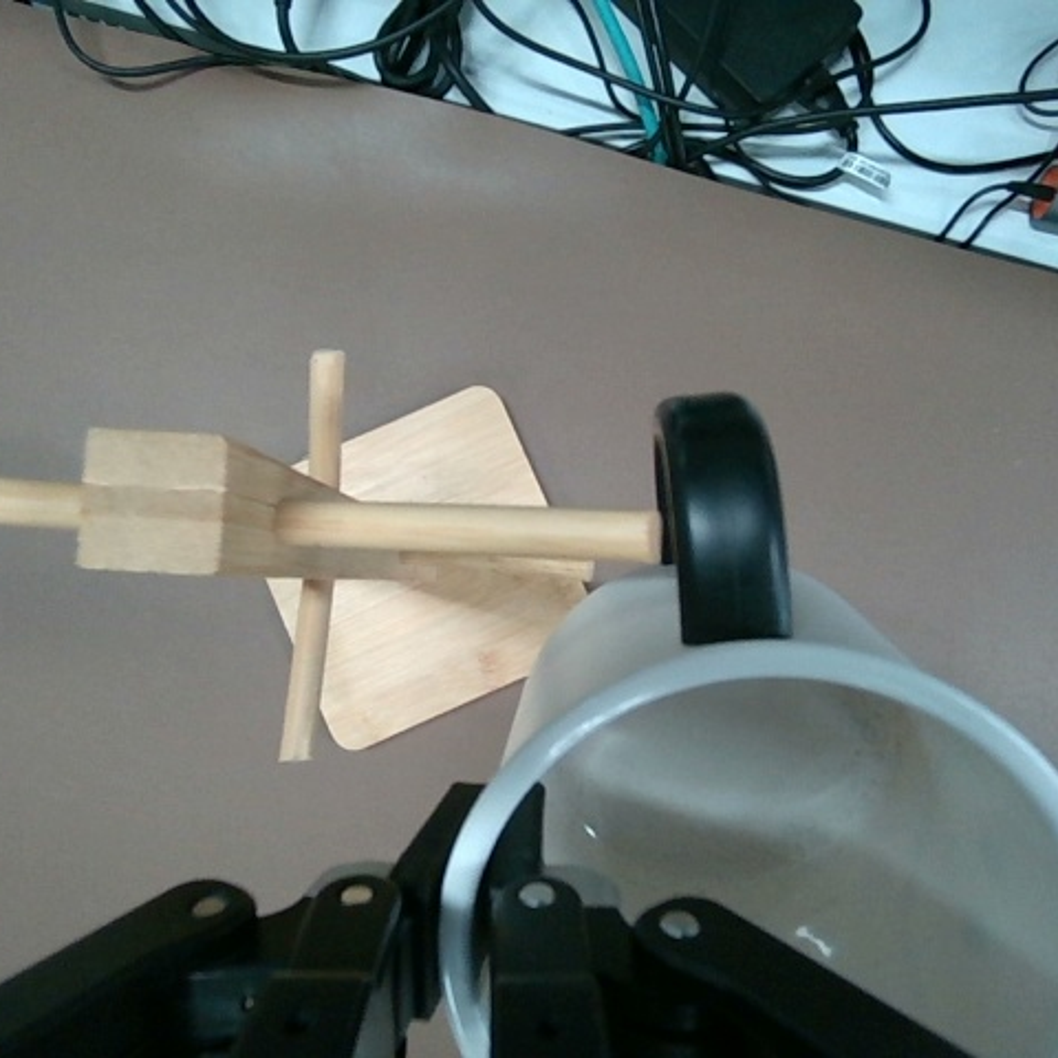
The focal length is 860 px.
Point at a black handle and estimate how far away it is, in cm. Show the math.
Position in the image: (726, 516)
Edge pixels: (709, 395), (734, 639)
Size in the image = √((734 − 709)² + (639 − 395)²) = 245 px
Actual size ≈ 4.0 cm
Distance from the camera = focal length × actual size / size in the image = 860 × 4.0 / 245 = 14.0 cm
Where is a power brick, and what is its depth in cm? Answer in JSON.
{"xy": [752, 47], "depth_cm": 48.5}
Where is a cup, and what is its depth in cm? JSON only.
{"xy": [821, 860], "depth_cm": 19.4}
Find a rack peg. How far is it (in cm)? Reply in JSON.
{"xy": [463, 532], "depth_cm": 16.3}
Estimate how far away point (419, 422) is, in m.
0.483
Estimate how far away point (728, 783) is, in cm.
20.3
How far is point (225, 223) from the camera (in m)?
0.498
